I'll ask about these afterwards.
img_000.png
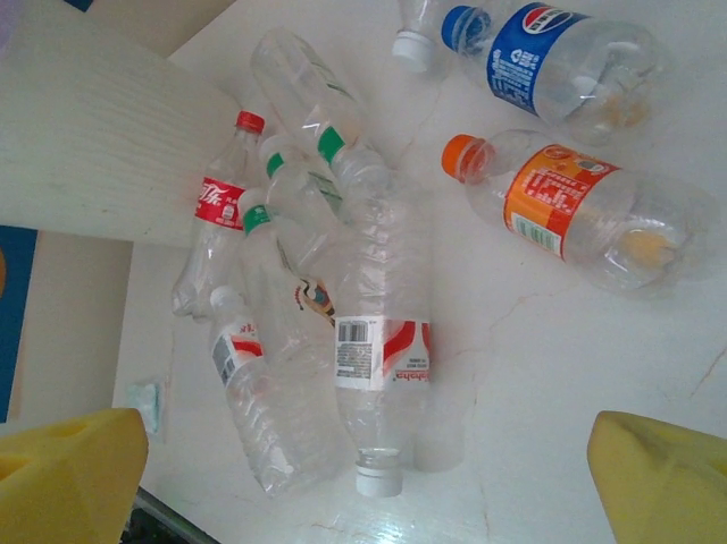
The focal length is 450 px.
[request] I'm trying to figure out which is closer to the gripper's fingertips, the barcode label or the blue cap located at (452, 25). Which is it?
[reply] the barcode label
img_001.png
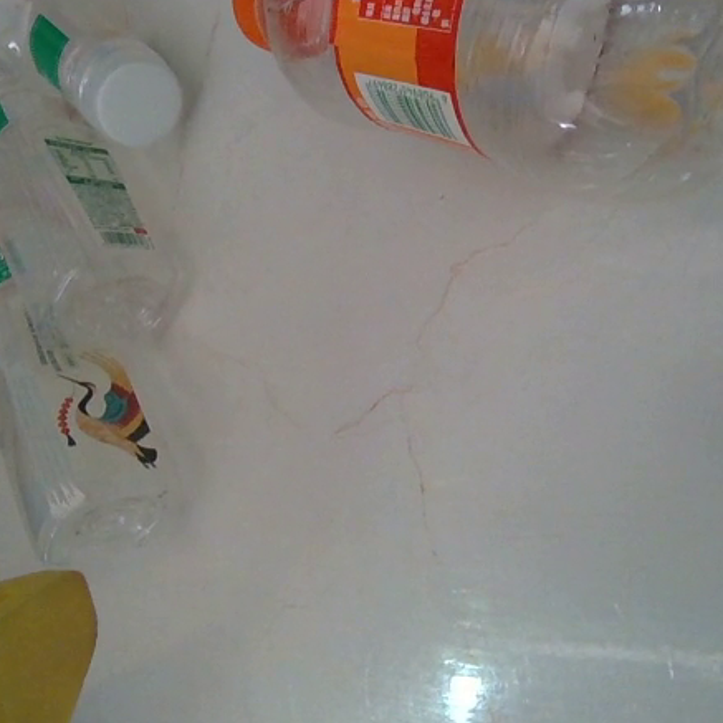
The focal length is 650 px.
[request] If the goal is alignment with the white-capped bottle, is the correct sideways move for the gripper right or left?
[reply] left
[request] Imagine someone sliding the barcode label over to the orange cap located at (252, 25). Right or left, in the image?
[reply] left
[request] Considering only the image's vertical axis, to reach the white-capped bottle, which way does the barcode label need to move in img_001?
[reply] down
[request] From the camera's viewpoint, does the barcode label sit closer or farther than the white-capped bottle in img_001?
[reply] closer
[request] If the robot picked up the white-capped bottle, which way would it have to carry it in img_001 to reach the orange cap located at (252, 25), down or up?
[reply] up
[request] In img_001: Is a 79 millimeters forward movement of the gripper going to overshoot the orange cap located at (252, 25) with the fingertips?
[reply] no
